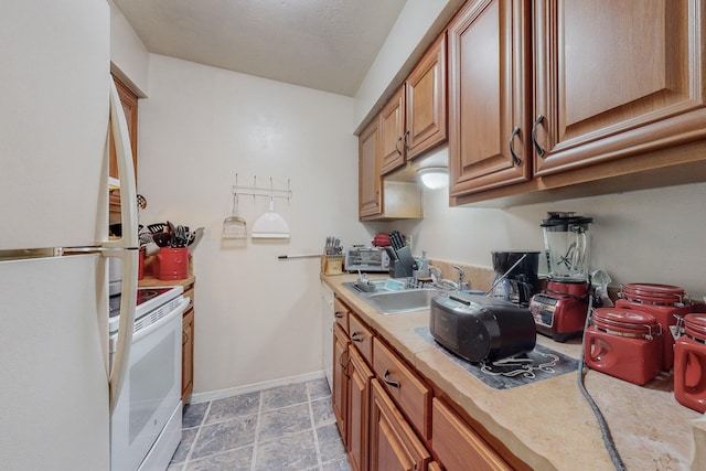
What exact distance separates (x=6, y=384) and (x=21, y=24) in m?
0.55

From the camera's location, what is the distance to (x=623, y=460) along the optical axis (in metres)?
0.33

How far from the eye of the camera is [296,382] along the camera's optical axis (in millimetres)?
2008

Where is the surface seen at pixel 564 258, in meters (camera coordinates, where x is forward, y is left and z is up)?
(0.88, -0.76, -0.08)

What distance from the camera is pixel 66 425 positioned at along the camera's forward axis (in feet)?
1.51

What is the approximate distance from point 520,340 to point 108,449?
1.09 meters

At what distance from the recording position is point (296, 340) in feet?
6.66

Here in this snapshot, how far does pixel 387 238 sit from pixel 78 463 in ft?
5.78

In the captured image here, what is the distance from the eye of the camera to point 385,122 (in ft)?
5.35

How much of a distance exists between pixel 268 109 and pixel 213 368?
2058mm

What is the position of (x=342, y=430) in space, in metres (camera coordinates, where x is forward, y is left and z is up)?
(1.35, 0.06, -1.09)

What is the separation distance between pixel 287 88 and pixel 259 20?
24.0 inches

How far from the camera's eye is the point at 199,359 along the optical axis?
70.4 inches

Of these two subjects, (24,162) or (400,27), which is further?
(400,27)

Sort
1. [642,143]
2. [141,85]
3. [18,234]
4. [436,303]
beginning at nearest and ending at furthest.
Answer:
1. [18,234]
2. [642,143]
3. [436,303]
4. [141,85]

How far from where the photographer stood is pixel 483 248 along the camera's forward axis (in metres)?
1.27

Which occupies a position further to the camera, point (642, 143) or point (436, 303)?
point (436, 303)

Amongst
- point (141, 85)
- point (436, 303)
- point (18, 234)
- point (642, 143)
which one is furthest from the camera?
point (141, 85)

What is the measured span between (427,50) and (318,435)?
2.21m

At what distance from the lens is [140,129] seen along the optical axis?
5.55ft

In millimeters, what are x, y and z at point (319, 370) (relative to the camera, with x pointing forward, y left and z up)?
(2080, 289, -1155)

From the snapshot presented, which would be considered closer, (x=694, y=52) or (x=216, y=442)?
(x=694, y=52)

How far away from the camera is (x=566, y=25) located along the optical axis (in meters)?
0.60
